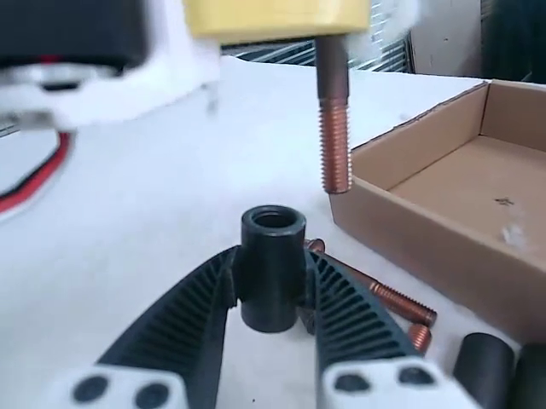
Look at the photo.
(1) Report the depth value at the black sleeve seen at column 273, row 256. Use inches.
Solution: about 4.3 inches
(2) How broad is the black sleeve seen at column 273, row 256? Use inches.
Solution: about 0.8 inches
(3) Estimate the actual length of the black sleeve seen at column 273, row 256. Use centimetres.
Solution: about 4.0 centimetres
